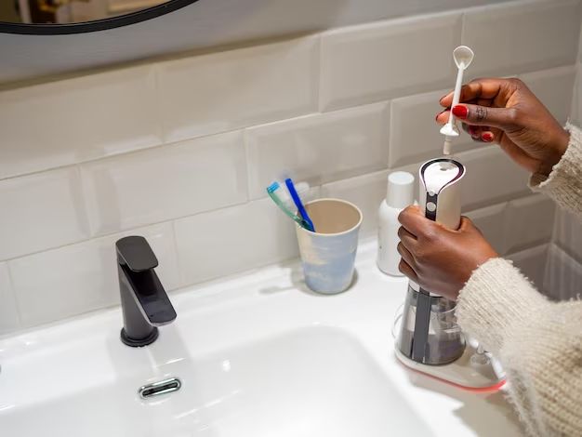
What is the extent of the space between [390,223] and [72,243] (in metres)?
0.40

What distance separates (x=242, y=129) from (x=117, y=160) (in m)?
0.15

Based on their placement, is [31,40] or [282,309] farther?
[282,309]

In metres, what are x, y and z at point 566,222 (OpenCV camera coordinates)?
(0.44, 0.01, 1.14)

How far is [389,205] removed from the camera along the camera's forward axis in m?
0.93

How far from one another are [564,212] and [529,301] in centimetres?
51

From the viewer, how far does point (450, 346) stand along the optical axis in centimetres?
81

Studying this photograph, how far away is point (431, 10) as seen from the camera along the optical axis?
35.9 inches

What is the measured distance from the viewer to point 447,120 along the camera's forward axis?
0.79 m

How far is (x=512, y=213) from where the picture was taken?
3.64ft

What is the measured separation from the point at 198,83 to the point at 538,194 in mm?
594

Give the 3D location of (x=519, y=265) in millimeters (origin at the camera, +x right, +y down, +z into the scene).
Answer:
(374, 77, 1161)

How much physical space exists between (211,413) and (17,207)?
33 cm

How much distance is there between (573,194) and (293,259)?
1.23 feet

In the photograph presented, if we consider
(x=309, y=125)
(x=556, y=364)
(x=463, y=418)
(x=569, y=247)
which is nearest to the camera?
(x=556, y=364)

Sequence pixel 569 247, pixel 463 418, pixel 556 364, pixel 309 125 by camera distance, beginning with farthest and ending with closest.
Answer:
1. pixel 569 247
2. pixel 309 125
3. pixel 463 418
4. pixel 556 364

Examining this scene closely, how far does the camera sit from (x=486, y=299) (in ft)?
2.24

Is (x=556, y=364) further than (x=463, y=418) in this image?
No

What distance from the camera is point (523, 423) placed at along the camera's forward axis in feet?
2.42

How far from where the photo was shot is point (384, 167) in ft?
3.22

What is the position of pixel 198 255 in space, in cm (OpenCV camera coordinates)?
(-12, 5, 92)

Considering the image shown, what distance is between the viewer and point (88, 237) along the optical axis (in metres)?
0.84

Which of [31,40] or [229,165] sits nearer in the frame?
[31,40]
